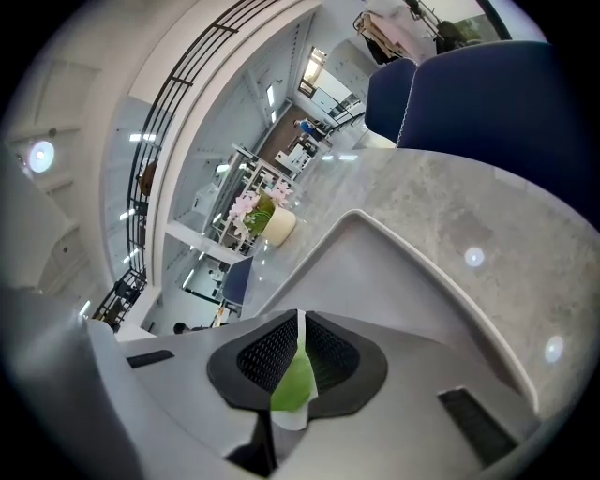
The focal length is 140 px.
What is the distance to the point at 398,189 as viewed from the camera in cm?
17.0

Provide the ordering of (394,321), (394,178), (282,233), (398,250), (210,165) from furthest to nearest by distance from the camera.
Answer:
(210,165)
(282,233)
(394,178)
(398,250)
(394,321)

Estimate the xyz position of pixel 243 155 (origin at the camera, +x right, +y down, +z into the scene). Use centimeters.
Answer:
(-100.2, -152.4, 208.6)

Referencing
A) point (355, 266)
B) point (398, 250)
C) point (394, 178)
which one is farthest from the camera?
point (394, 178)

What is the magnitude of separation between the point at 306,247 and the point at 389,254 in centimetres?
21.2

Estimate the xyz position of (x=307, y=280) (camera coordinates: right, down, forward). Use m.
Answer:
(0.010, 0.060, 0.228)

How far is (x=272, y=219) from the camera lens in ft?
1.435

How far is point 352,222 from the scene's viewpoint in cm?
19.3

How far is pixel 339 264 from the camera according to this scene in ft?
0.608

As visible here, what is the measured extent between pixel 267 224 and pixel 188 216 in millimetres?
4408

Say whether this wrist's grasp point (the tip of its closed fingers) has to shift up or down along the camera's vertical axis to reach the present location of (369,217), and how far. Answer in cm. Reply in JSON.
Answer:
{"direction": "up", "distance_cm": 8.5}

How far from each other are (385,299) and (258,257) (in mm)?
675

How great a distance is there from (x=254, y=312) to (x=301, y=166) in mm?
5234

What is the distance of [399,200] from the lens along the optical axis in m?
0.163

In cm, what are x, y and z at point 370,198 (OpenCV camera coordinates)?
(11.4, -7.6, 21.5)

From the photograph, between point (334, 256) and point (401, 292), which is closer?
point (401, 292)

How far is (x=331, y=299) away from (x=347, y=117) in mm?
6007

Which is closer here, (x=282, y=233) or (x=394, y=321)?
(x=394, y=321)

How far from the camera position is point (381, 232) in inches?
5.46

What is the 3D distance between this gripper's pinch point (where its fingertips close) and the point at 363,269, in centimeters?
9.1

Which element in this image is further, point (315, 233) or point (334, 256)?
point (315, 233)

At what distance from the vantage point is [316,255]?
227 mm

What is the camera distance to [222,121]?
243.2 centimetres

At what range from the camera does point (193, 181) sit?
2.822 metres

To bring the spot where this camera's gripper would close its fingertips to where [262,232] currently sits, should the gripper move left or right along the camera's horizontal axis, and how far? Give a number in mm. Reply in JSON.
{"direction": "left", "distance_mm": 124}

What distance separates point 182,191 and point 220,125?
181.1cm

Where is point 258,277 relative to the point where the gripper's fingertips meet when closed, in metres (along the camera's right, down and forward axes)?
(-0.167, 0.083, 0.438)
